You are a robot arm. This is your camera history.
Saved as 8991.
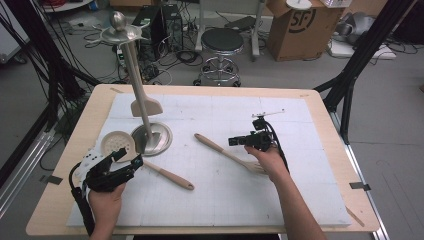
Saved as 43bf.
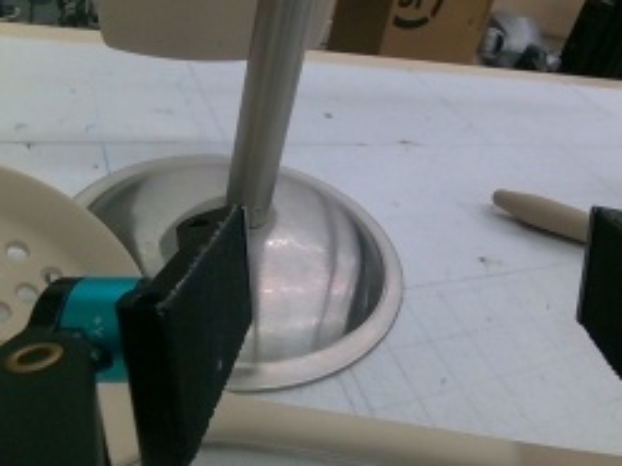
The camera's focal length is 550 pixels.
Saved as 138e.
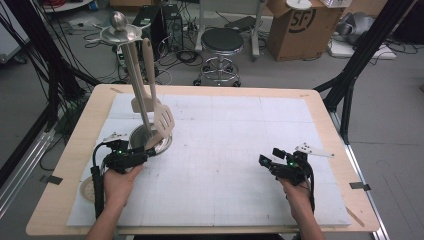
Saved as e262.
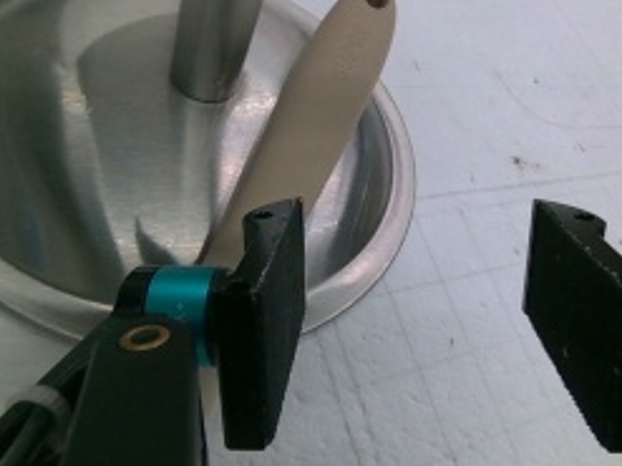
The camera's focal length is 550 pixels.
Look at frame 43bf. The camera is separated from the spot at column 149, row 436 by 0.077 m.
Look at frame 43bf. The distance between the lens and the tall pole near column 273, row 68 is 0.188 m.
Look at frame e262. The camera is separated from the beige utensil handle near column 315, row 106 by 0.151 m.
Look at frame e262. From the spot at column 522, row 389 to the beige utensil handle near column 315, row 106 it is 0.103 m.
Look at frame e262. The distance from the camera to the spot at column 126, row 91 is 0.161 m.
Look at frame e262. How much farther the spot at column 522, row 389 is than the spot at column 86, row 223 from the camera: 0.022 m.
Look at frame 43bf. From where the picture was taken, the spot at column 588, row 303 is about 0.096 m away.
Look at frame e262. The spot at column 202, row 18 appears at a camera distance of 0.133 m.
